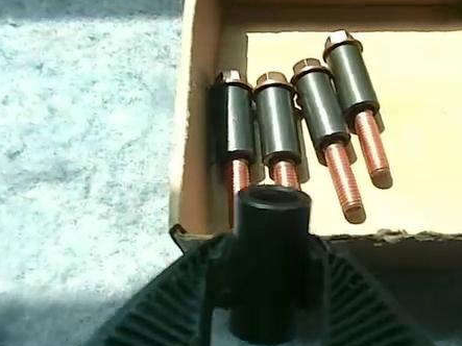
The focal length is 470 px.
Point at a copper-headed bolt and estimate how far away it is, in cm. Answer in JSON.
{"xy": [317, 99], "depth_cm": 21.5}
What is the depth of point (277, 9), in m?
0.263
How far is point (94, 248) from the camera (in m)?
0.193
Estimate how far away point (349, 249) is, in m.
0.160
